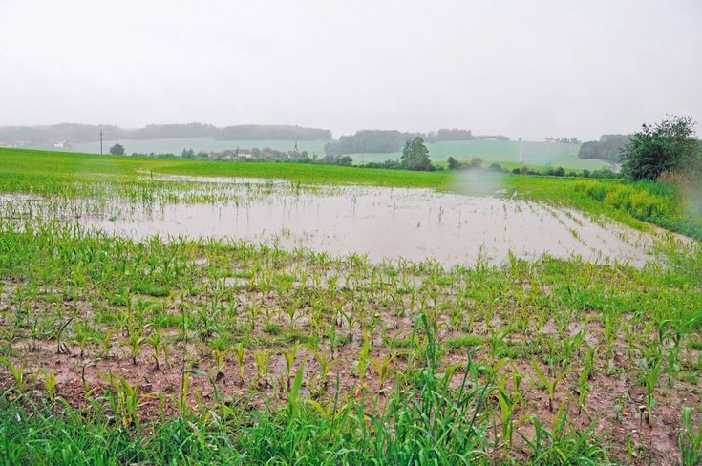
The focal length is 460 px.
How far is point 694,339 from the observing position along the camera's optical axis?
347 centimetres

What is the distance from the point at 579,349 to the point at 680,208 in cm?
1059

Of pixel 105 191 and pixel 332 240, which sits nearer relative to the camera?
pixel 332 240

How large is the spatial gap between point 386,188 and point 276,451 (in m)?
17.8

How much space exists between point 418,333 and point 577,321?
1442 mm

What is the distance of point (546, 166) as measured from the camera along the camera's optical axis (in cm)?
4612

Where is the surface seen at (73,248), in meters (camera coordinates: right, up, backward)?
(-2.96, -0.17, -4.90)

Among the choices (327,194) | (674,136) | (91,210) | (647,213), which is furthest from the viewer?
(674,136)

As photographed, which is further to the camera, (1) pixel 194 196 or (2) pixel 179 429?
(1) pixel 194 196

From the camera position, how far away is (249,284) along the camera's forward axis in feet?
14.3

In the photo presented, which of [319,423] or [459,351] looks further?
[459,351]

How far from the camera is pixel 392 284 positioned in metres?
4.55

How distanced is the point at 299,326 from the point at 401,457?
177cm

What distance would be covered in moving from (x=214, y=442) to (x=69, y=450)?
0.54m

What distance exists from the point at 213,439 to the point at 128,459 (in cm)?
35

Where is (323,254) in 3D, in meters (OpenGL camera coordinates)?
(-0.33, -0.26, -5.56)

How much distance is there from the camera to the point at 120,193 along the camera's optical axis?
12.2m

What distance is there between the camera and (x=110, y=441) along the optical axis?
197cm

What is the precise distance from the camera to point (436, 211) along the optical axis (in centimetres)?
1154

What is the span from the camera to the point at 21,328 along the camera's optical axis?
10.2ft

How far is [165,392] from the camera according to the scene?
2.43 meters

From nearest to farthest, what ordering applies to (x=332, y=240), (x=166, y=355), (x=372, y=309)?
(x=166, y=355), (x=372, y=309), (x=332, y=240)

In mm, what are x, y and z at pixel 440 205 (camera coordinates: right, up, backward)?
(2530, 767, -12969)
